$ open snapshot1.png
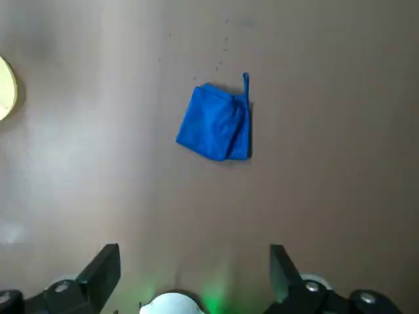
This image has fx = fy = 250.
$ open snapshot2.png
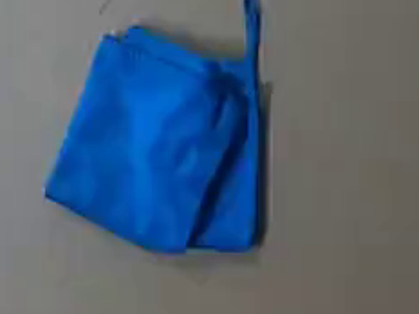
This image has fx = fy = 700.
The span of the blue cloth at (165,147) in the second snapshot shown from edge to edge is 5.9 in.
